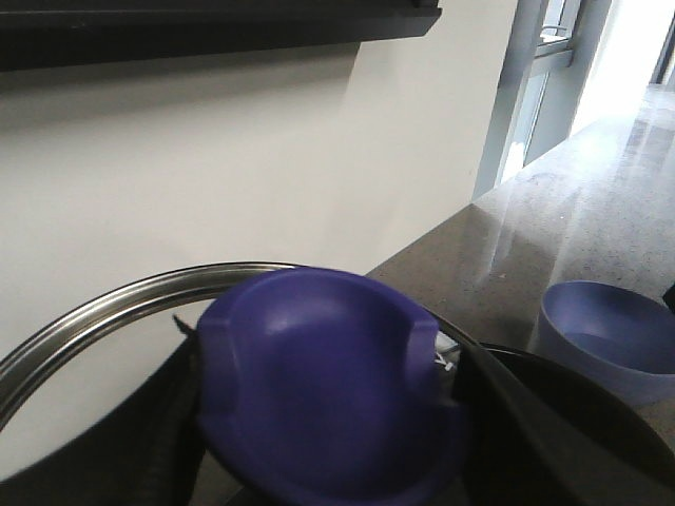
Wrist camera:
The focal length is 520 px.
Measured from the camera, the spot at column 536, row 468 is 6.8 cm away.
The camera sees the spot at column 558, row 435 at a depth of 7.3 cm.
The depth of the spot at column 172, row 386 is 8.3 cm.
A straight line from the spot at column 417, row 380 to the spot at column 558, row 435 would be 2.8 cm long.
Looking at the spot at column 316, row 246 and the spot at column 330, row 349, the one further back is the spot at column 316, row 246.
